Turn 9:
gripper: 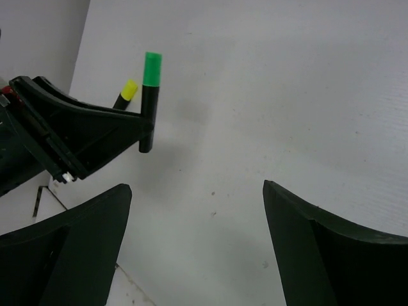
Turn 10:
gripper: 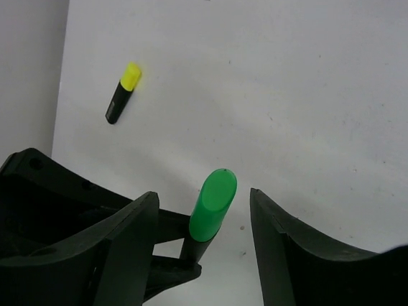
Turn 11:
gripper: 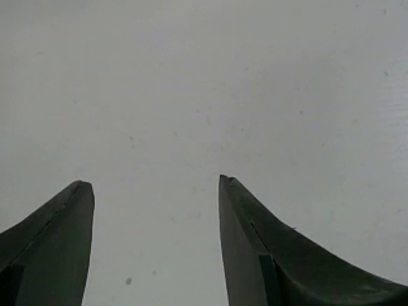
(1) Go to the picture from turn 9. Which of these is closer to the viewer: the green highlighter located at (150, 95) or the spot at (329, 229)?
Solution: the spot at (329, 229)
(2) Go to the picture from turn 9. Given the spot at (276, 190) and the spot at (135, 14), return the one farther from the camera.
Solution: the spot at (135, 14)
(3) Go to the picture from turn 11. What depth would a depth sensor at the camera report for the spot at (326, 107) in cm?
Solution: 34.4 centimeters
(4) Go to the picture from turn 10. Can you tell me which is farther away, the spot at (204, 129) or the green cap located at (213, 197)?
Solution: the spot at (204, 129)
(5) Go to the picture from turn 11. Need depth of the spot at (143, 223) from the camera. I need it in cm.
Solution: 39.7 centimeters
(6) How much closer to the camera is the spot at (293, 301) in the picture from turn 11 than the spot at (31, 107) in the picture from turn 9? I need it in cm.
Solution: 14.3 centimeters
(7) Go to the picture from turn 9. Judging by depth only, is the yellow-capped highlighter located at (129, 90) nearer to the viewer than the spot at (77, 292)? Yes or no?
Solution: no
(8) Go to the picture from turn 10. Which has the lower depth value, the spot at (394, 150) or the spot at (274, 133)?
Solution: the spot at (394, 150)
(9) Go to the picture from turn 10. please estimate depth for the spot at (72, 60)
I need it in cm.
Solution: 56.5 centimeters
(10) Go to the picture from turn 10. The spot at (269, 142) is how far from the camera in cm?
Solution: 26.7 centimeters
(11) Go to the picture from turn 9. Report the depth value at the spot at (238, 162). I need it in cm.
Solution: 32.3 centimeters
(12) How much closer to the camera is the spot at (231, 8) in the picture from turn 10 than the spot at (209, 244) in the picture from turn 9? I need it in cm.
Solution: 4.6 centimeters
